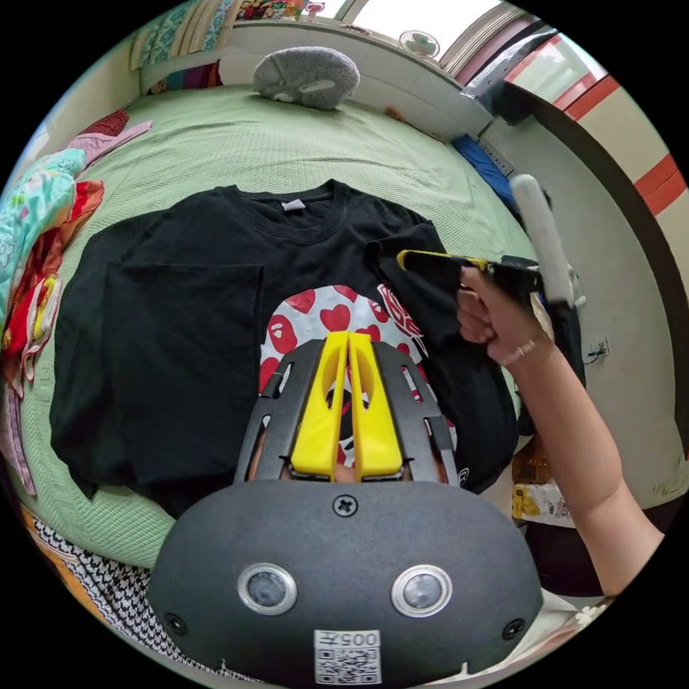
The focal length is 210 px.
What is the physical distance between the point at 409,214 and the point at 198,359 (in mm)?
416

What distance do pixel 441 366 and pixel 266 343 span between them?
24.6 cm

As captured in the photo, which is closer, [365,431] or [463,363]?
[365,431]

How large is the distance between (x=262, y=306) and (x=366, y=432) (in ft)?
0.597

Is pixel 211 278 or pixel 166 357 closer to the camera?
pixel 166 357

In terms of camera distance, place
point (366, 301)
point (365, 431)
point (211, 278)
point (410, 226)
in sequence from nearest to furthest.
point (365, 431), point (211, 278), point (366, 301), point (410, 226)

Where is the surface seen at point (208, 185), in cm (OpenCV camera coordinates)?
(-22.6, -26.1, 24.5)

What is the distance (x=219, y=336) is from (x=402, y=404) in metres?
0.182

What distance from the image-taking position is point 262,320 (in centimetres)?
20.8

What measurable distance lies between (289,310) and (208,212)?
0.171m

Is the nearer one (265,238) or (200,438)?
(200,438)

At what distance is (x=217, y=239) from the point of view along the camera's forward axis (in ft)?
0.664

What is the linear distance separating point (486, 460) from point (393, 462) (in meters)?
0.366

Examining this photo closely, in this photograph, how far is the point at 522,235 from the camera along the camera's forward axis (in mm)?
745

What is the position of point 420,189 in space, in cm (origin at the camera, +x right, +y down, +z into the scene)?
(20.1, -41.5, 45.2)

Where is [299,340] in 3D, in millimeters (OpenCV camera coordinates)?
(-49, -4, 227)

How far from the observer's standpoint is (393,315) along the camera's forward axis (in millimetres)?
287

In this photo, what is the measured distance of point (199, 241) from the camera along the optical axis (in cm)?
19.7

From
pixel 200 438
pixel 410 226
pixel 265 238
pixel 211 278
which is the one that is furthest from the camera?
pixel 410 226

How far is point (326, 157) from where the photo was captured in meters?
0.357

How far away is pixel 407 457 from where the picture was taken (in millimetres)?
64

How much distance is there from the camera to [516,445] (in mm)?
321

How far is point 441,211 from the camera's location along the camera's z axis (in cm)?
43.2
